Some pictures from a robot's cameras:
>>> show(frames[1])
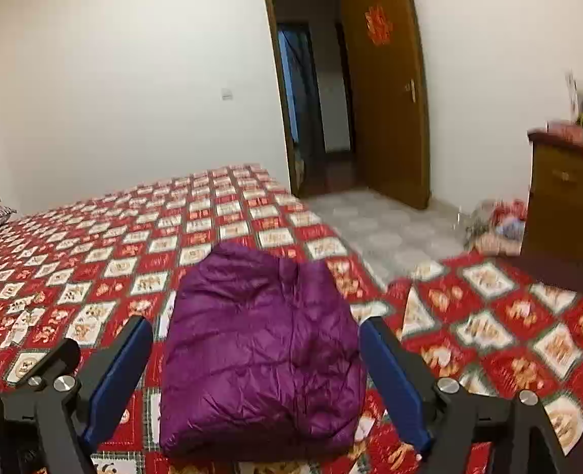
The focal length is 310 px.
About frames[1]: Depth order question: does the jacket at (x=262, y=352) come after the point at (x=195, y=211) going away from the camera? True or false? False.
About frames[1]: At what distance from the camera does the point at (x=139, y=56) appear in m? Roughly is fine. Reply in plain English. 1.8m.
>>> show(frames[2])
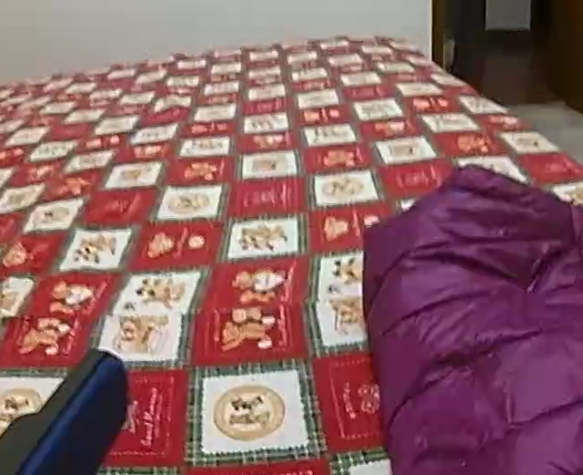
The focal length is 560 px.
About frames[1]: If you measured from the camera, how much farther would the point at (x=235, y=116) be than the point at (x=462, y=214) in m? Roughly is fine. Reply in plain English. The point at (x=235, y=116) is farther by 0.4m.
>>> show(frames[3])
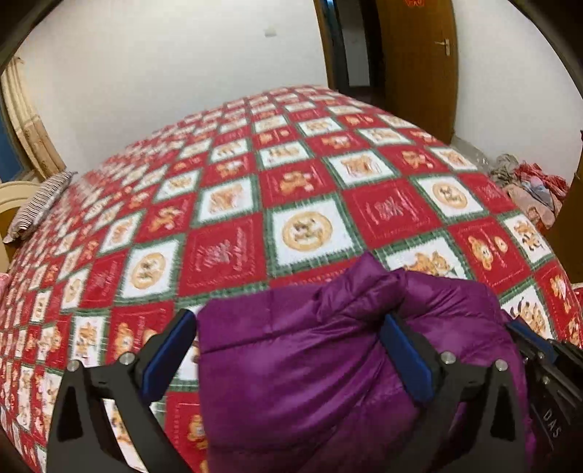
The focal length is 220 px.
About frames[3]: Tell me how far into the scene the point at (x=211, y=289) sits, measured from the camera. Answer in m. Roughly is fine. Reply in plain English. 0.2m or so.
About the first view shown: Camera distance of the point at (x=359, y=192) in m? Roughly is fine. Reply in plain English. Roughly 2.9m.
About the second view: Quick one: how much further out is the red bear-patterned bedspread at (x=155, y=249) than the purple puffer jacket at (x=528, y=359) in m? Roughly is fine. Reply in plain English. by 0.3m
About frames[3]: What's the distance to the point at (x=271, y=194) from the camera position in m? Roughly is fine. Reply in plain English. That's 0.3m.
